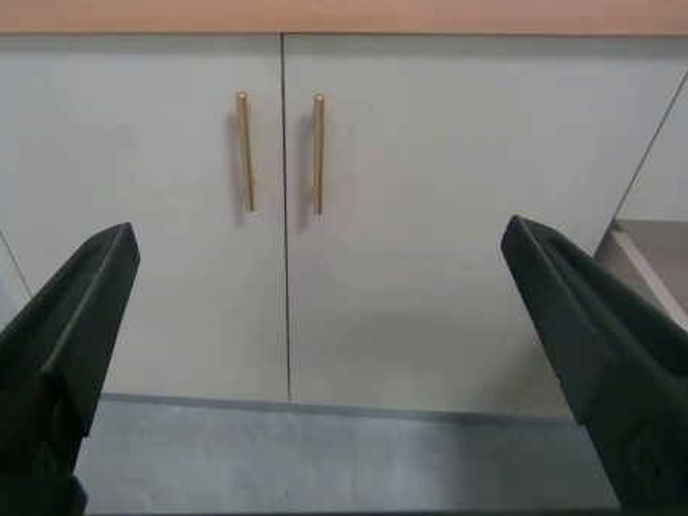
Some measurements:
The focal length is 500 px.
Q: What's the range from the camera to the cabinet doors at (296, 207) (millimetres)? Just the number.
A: 609
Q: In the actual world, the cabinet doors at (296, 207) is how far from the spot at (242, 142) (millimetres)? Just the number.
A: 125
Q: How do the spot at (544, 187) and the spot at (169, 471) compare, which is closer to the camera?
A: spot at (544, 187)
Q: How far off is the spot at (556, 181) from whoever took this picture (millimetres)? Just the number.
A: 595
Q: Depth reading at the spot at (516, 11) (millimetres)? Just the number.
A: 493
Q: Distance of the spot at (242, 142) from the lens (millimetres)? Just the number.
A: 508
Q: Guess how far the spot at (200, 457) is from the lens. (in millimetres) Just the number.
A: 901
